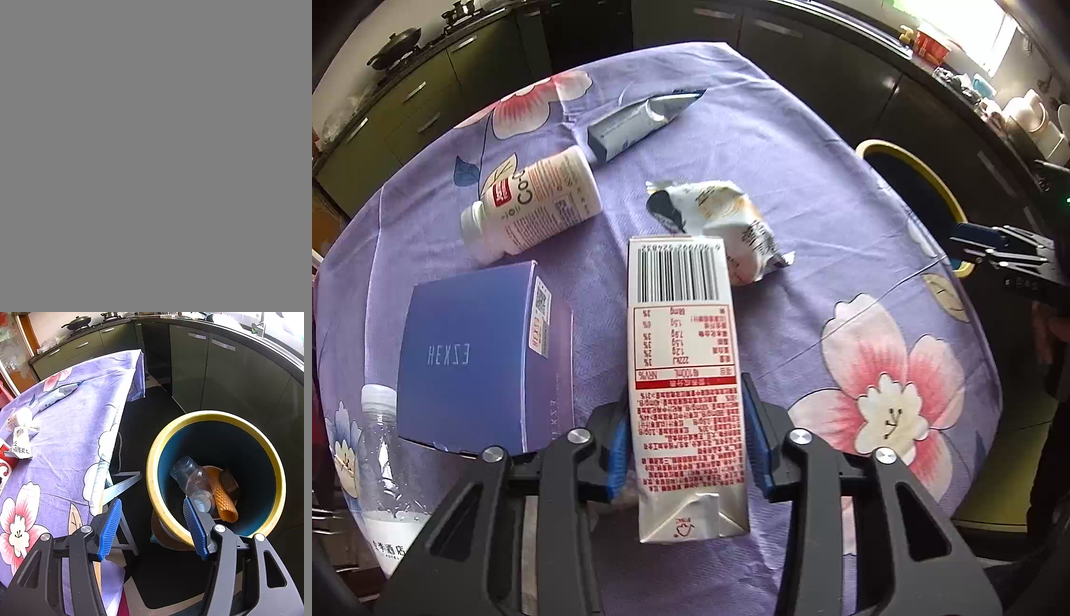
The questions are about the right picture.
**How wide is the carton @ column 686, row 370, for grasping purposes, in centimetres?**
roughly 3.6 centimetres

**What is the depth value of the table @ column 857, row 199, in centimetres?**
roughly 19.6 centimetres

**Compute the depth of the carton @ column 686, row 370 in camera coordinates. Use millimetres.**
roughly 92 millimetres

